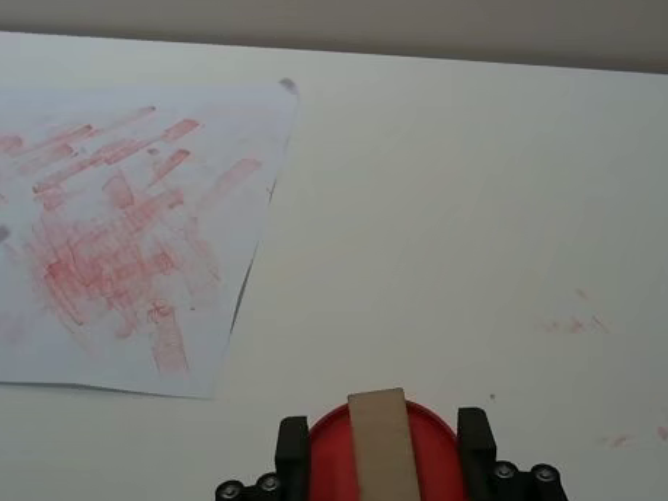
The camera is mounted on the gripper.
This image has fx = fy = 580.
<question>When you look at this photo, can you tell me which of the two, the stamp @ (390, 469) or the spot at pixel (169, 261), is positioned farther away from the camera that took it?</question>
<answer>the spot at pixel (169, 261)</answer>
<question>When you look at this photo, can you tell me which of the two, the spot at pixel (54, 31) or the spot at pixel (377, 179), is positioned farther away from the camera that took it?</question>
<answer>the spot at pixel (54, 31)</answer>
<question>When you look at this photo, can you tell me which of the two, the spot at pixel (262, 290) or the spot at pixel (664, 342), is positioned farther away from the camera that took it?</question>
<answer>the spot at pixel (262, 290)</answer>
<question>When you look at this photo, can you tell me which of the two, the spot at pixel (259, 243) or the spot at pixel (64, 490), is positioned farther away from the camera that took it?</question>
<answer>the spot at pixel (259, 243)</answer>
